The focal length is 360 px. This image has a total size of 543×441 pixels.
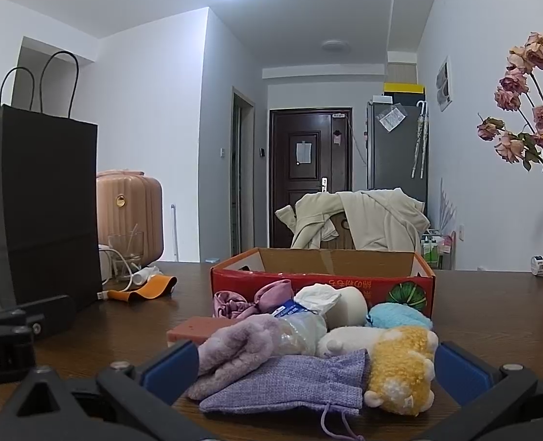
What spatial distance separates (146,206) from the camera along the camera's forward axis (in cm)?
86.1

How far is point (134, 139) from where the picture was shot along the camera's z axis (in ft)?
10.535

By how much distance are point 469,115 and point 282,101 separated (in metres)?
3.614

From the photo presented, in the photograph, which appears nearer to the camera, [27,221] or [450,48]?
[27,221]

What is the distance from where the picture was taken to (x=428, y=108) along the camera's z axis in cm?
288.5

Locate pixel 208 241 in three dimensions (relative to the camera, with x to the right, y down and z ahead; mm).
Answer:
(-583, 192, 3338)

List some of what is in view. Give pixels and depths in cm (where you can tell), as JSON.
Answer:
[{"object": "light blue plush", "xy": [397, 316]}, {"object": "fluffy lilac cloth", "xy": [234, 345], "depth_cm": 28.8}, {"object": "purple drawstring pouch", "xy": [288, 384], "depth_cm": 26.2}, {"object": "open red cardboard box", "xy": [324, 273]}, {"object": "wooden table", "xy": [512, 336], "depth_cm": 38.9}]

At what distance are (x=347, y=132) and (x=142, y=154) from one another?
9.249 feet

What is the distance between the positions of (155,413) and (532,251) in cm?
126.2

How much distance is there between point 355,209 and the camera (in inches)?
54.19

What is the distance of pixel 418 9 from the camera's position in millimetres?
2549

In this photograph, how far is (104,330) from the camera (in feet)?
1.548

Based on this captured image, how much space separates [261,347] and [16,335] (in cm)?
20.4

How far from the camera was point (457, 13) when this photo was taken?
1.716 metres

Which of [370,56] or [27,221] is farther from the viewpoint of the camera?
[370,56]

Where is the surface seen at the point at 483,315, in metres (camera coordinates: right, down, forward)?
(0.329, 0.144, 0.481)

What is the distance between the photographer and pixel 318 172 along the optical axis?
4.979 m

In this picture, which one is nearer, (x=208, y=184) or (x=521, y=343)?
(x=521, y=343)
